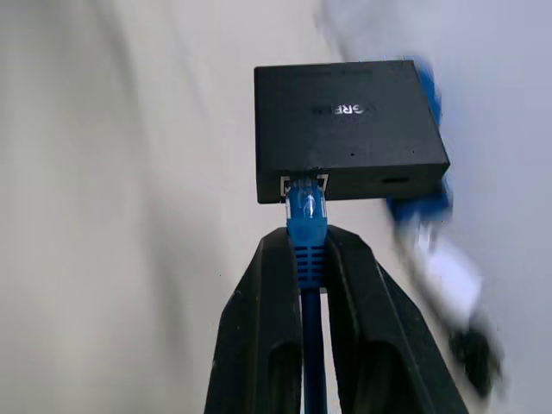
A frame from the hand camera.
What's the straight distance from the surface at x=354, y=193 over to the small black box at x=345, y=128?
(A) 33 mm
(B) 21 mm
(B)
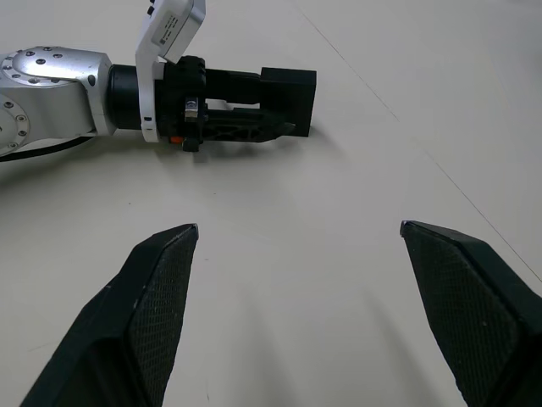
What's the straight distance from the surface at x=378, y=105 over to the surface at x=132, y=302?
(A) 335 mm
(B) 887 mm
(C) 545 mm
(A)
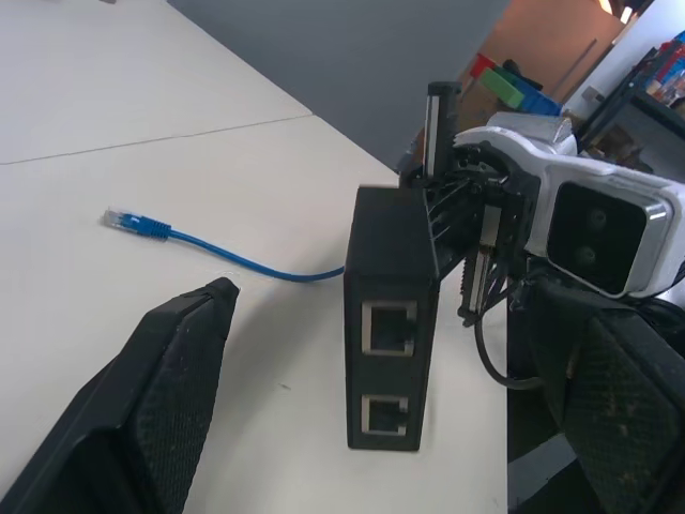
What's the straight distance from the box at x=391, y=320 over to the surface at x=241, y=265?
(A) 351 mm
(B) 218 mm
(B)
